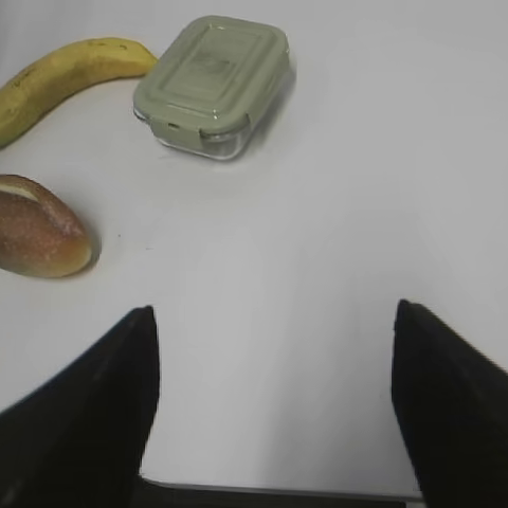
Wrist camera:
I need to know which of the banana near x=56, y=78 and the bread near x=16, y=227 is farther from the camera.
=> the banana
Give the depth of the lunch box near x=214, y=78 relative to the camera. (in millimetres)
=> approx. 436 millimetres
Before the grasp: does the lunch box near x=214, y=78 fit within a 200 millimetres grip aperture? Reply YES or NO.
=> YES
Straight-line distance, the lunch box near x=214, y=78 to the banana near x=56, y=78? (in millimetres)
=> approx. 173 millimetres
